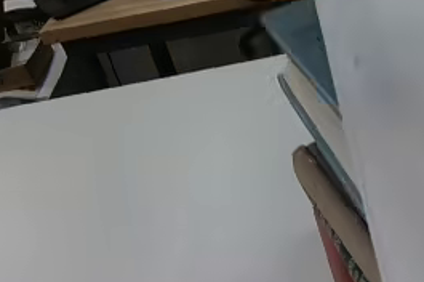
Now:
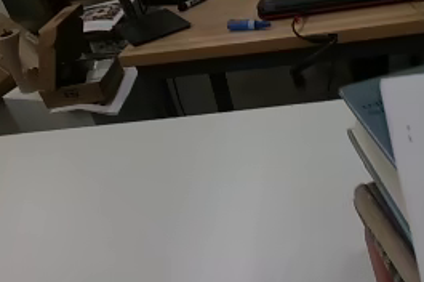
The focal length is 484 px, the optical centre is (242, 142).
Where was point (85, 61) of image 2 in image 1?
[10, 44]
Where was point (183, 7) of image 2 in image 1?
out of view
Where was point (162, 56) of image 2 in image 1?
[89, 29]
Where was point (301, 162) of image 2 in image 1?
[238, 129]
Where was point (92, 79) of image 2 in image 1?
[17, 62]
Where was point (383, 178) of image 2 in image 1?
[324, 134]
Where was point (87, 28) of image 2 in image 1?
[8, 6]
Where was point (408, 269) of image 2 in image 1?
[364, 253]
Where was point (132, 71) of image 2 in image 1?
[61, 50]
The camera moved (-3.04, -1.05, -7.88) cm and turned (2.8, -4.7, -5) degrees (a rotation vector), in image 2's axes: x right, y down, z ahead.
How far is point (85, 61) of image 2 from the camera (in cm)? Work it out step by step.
In image 1: (10, 44)
Lens distortion: small
Without the rotation = (10, 44) rotated by (-2.8, 4.7, 5) degrees = (67, 54)
Disparity in x = 67 - 85 = -18 px
Pixels from centre = 67 - 242 = -175 px
Depth = (focal length * move right - pixels from centre * move ahead) / disparity = (484 * (-3.04) - (-175) * (-7.88)) / (-18) = (-1471.36 - 1379) / (-18) = -2850.36 / (-18) = 158.4 cm
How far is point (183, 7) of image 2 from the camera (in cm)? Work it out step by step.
In image 1: out of view, so can't triangulate
Depth by eye ≈ 137.7 cm
